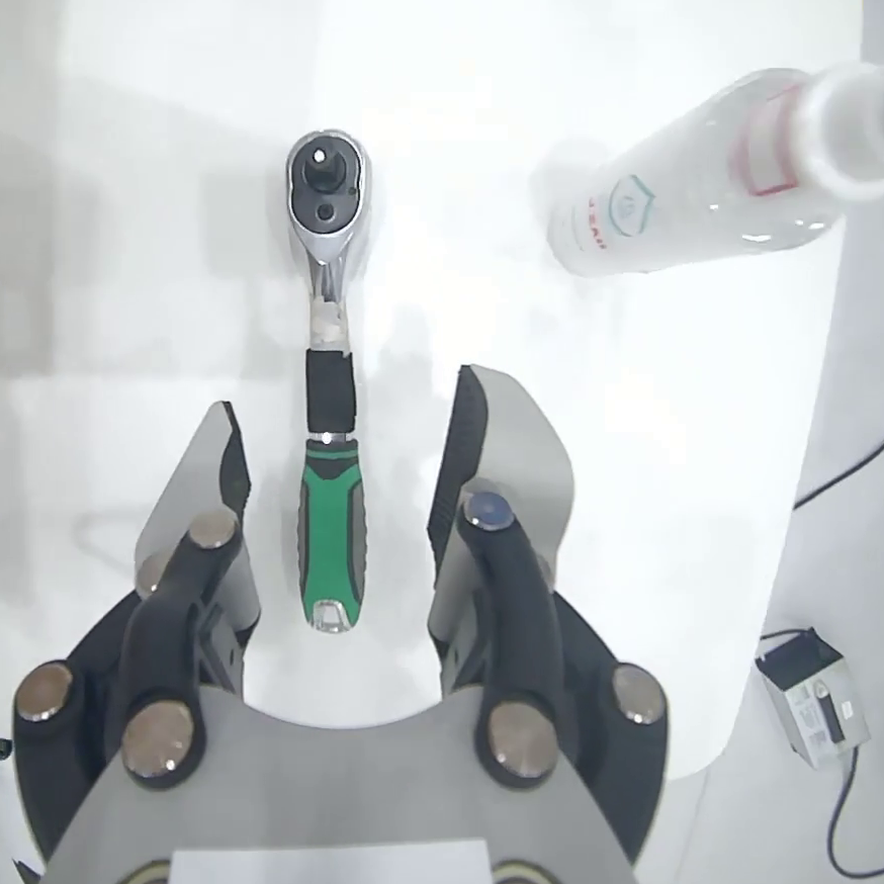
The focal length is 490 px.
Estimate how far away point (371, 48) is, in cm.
18.7
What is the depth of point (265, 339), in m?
0.210
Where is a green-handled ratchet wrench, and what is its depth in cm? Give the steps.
Pixel: (326, 162)
Edges: (327, 130), (327, 631)
Size in pixels = 631 - 130 = 501 px
Actual size: about 20.1 cm
Distance = focal length * actual size / size in pixels = 490 * 20.1 / 501 = 19.7 cm
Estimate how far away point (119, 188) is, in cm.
20.0
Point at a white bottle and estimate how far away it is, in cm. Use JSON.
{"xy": [763, 166], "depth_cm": 9.1}
